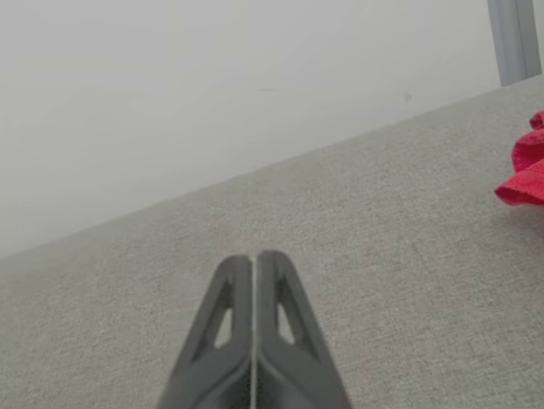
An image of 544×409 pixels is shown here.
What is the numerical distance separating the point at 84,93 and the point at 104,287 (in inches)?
12.30

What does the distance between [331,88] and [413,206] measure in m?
0.332

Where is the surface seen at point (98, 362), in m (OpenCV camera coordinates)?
(-0.098, 0.090, 0.326)

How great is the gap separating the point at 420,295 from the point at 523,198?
68 mm

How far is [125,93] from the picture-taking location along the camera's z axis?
63.5 centimetres

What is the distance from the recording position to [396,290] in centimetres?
29.7

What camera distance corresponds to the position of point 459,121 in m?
0.440

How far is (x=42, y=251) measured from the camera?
49.9cm

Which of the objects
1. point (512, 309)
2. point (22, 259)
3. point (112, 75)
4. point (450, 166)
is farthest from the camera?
point (112, 75)

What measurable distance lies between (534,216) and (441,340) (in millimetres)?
98

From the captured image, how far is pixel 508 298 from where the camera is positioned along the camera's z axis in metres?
0.272

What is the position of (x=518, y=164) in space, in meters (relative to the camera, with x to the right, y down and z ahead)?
(0.133, -0.021, 0.316)

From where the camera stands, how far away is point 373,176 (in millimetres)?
405

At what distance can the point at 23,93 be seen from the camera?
0.622 meters

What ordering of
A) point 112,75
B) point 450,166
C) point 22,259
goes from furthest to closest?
point 112,75
point 22,259
point 450,166

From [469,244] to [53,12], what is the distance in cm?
48.7

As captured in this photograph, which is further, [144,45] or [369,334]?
[144,45]

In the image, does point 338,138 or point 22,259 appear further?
point 338,138

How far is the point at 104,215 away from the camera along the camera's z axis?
0.701 meters

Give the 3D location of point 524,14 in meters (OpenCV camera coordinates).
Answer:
(0.310, -0.232, 0.705)

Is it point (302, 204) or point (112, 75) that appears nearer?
point (302, 204)

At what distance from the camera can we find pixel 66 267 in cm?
44.5

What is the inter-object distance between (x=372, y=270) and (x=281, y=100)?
0.378 m
